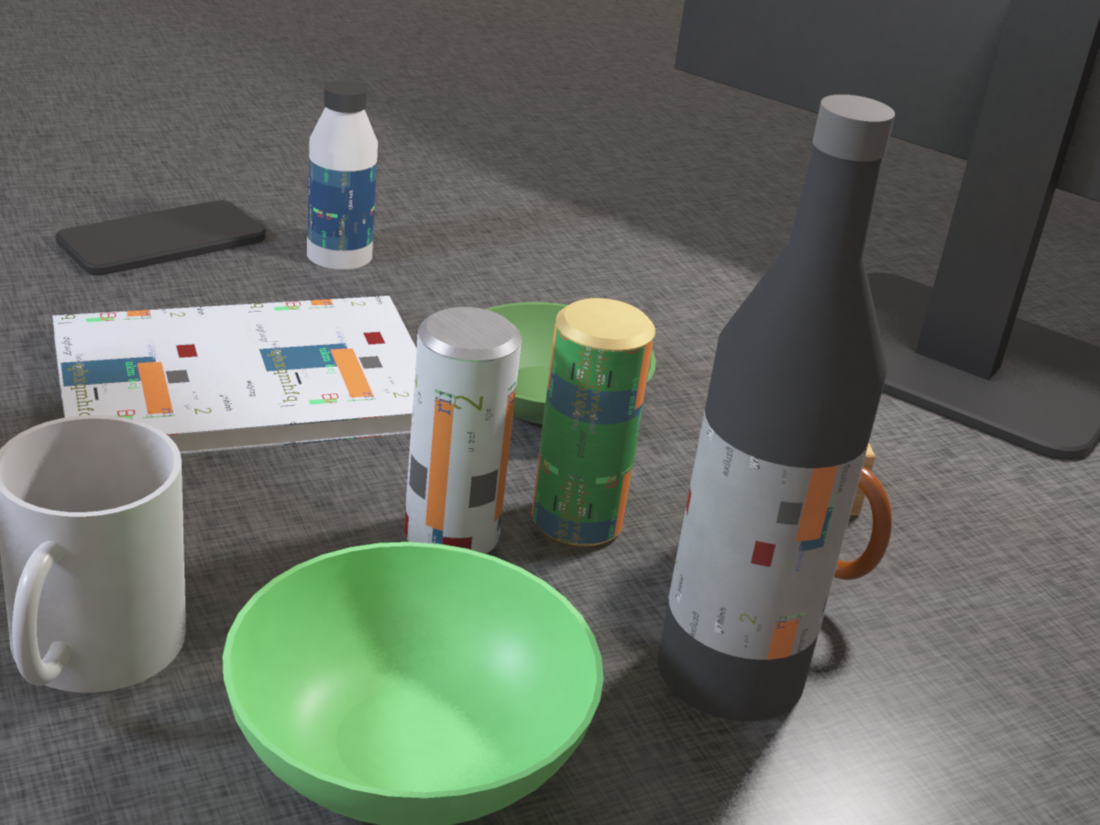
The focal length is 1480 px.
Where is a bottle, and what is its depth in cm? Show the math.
Pixel: (782, 443)
Edges: (708, 391), (873, 423)
Span in pixels = √((873 - 708)² + (423 - 391)²) = 168 px
True span ≈ 7.4 cm
Depth = focal length · true span / span in pixels = 1480 · 7.4 / 168 = 65.2 cm
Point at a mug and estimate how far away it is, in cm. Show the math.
Pixel: (93, 556)
Edges: (88, 415), (95, 691)
Span in pixels = √((95 - 88)² + (691 - 415)²) = 276 px
True span ≈ 13.0 cm
Depth = focal length · true span / span in pixels = 1480 · 13.0 / 276 = 69.7 cm
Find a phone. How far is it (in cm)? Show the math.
Pixel: (159, 236)
Edges: (68, 254), (253, 220)
Span in pixels = √((253 - 68)² + (254 - 220)²) = 188 px
True span ≈ 14.2 cm
Depth = focal length · true span / span in pixels = 1480 · 14.2 / 188 = 111.8 cm
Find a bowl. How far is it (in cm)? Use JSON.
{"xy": [412, 681], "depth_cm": 71.7}
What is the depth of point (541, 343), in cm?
99.8
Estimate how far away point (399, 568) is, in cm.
72.9
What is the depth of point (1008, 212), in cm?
97.7
